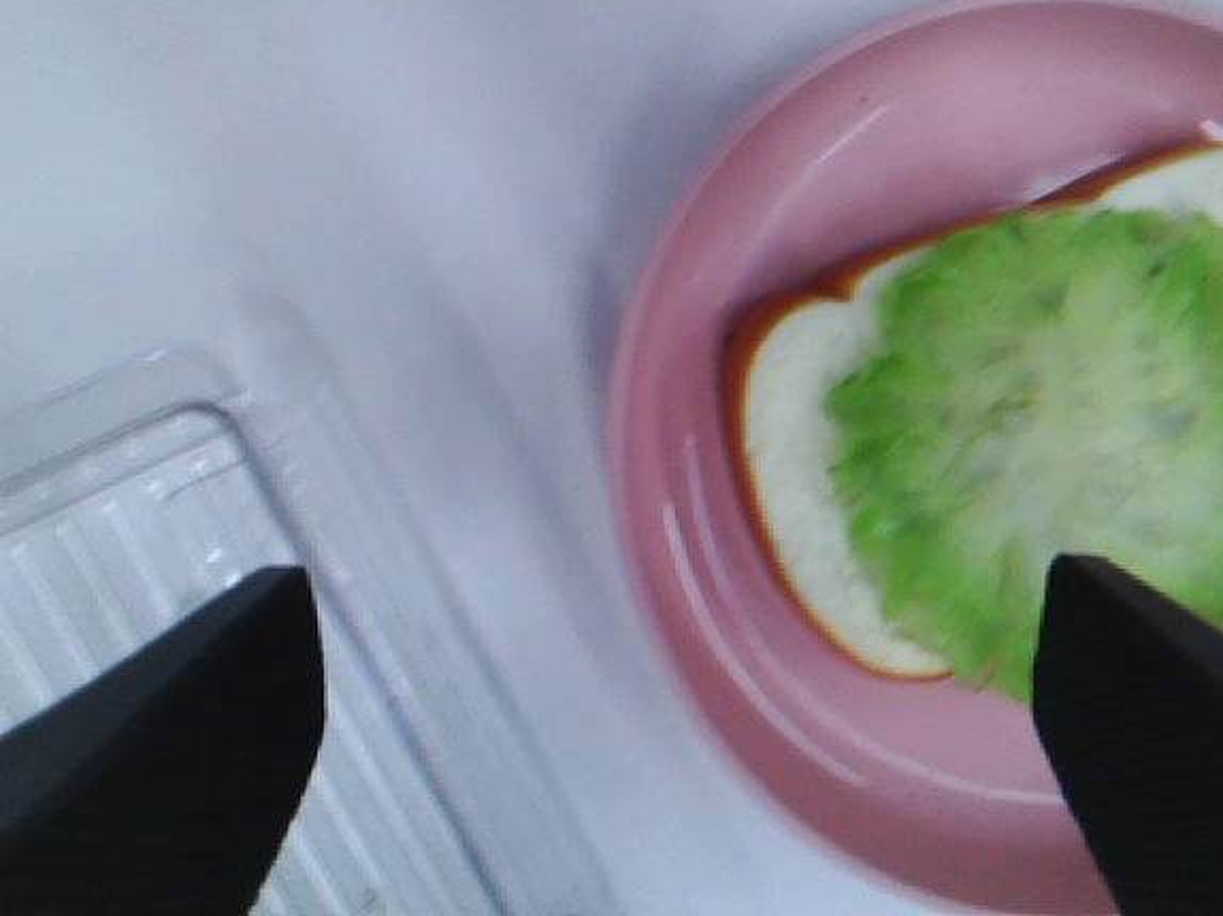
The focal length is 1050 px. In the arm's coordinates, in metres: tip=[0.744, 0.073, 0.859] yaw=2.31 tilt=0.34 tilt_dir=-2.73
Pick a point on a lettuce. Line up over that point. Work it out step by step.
Lettuce: pixel (1089, 424)
Spot straight below the gripper: (612, 488)
Gap right in the picture ≈ 0.104 m
Gap up in the picture ≈ 0.015 m
Picture right, in the arm's axes = (cos(yaw), sin(yaw)) = (cos(2.31), sin(2.31)) = (-0.674, 0.739)
Picture up, in the arm's axes = (-sin(yaw), cos(yaw)) = (-0.739, -0.674)
Move = gap right × picture right + gap up × picture up = 0.104 × (-0.674, 0.739) + 0.015 × (-0.739, -0.674) = (-0.081, 0.067) m
Target = tip + move = (0.744, 0.073) + (-0.081, 0.067) = (0.663, 0.140) m
Length of the move = √((-0.081)² + 0.067²) = 0.105 m
Lined up before moving (within 0.02 m)? 0.105 ≥ 0.02, so no
